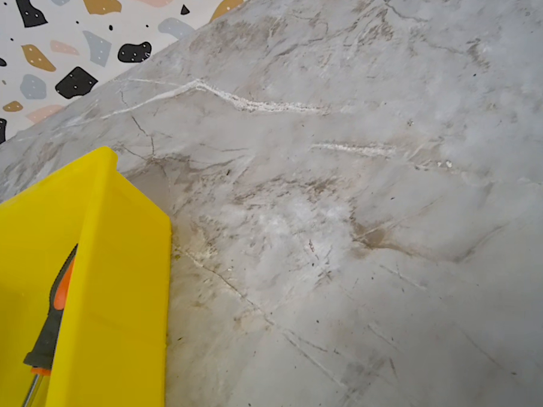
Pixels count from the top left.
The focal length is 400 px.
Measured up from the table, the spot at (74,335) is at 7.3 centimetres.
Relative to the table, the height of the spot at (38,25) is 8.4 centimetres.
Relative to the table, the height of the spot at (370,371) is 0.0 centimetres.
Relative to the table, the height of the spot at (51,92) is 1.6 centimetres.
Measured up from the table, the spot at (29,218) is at 6.1 centimetres.
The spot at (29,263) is 3.0 centimetres above the table.
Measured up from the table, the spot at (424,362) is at 0.0 centimetres.
